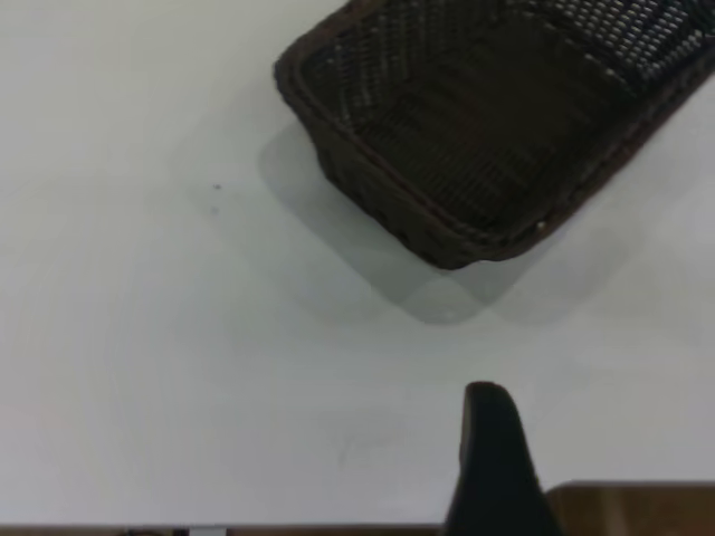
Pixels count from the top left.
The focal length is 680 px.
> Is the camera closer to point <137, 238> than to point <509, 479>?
nope
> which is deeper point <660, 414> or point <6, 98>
point <6, 98>
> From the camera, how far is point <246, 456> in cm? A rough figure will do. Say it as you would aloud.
forty centimetres
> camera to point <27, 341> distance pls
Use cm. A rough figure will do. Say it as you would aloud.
forty-two centimetres
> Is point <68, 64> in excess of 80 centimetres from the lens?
nope
